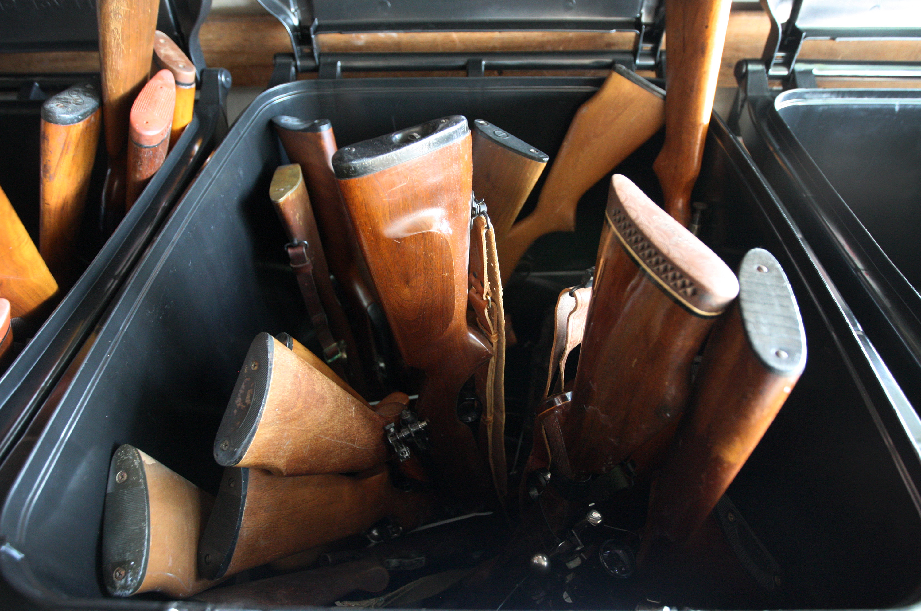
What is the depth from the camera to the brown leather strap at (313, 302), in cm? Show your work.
Edge pixels: (295, 241), (343, 375)
Real size parallel to the image plane ≈ 22.2 cm
Size in pixels = sqrt((343 - 295)^2 + (375 - 241)^2) = 142 px
Focal length ≈ 500 px
Depth = focal length * real size / size in pixels = 500 * 22.2 / 142 = 78.2 cm
